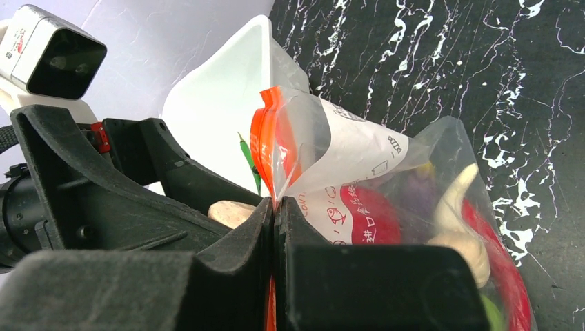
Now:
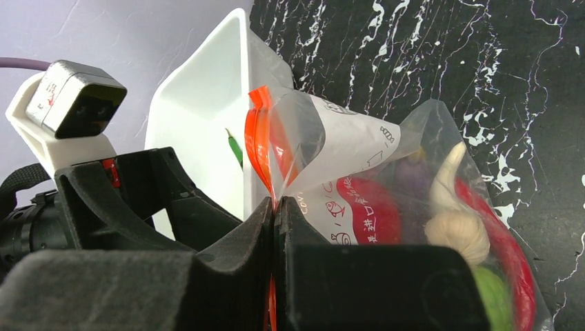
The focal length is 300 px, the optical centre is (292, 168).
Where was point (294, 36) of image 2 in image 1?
[312, 45]
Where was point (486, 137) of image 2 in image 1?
[506, 160]
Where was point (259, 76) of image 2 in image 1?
[279, 84]
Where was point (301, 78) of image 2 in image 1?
[318, 88]
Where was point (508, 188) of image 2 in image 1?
[527, 213]
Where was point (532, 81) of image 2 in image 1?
[556, 108]
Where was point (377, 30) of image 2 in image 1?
[397, 45]
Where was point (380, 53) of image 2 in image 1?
[400, 68]
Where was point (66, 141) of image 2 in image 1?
moved
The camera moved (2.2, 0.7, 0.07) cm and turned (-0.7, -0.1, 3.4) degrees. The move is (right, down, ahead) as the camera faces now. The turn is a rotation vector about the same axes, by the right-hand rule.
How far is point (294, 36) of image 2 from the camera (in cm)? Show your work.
Same point in image 1: (312, 45)
Lens distortion: small
Corrected for the turn = (312, 45) rotated by (0.7, 0.1, -3.4) degrees = (305, 40)
Parallax in x = 305 - 294 = 11 px
Pixels from centre = 305 - 292 = 13 px
Depth = (focal length * move right - pixels from centre * move ahead) / parallax = (300 * 2.2 - 13 * 0.07) / 11 = (660 - 0.91) / 11 = 659.09 / 11 = 59.9 cm
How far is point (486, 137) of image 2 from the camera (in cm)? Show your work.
Same point in image 1: (506, 160)
Lens distortion: small
Corrected for the turn = (506, 160) rotated by (0.7, 0.1, -3.4) degrees = (506, 144)
Parallax in x = 506 - 486 = 20 px
Pixels from centre = 506 - 292 = 214 px
Depth = (focal length * move right - pixels from centre * move ahead) / parallax = (300 * 2.2 - 214 * 0.07) / 20 = (660 - 14.98) / 20 = 645.02 / 20 = 32.3 cm
